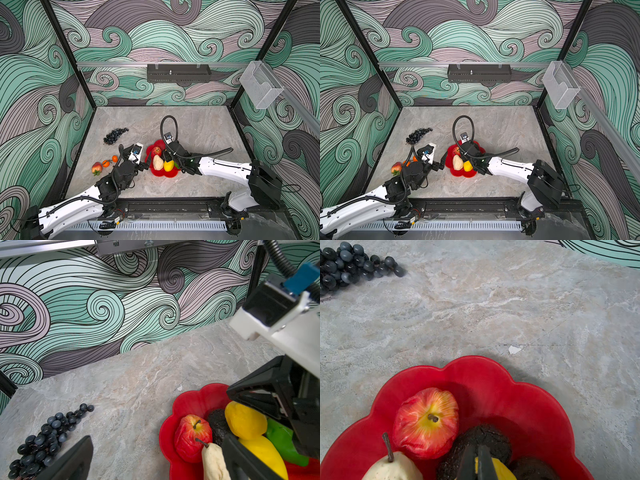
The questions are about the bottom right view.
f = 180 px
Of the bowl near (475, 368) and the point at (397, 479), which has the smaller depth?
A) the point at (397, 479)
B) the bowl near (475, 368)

A

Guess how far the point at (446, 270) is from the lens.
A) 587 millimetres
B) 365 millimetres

B

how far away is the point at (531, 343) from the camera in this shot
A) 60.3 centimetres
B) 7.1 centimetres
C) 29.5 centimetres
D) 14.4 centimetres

C

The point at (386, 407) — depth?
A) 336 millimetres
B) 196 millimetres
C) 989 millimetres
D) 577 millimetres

B

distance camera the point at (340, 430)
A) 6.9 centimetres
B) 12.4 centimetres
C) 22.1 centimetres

C

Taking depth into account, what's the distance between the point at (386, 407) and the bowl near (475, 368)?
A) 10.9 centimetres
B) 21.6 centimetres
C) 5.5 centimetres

A

